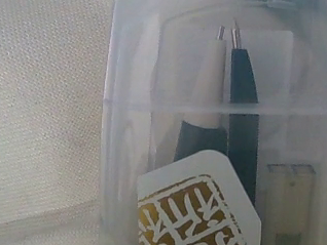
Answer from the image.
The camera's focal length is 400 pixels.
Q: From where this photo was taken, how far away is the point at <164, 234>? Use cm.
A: 7.1
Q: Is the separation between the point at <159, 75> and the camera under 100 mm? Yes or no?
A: Yes
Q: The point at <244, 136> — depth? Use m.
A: 0.075
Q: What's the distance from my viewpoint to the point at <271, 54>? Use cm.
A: 7.6
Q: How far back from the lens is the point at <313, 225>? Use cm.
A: 7.8
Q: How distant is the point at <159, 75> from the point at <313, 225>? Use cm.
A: 4.3
